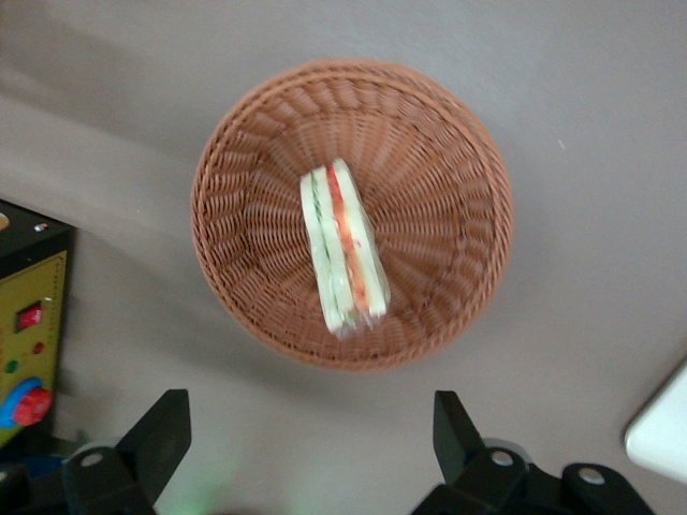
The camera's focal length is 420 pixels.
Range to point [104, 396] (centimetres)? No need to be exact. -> It's roughly 54 cm from the lens.
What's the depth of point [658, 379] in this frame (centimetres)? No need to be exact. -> 46 cm from the camera.
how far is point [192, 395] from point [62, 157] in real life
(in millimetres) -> About 313 mm.
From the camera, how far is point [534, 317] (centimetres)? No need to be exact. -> 45 cm from the camera.
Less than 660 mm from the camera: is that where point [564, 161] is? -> yes
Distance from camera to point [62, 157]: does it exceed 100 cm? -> no
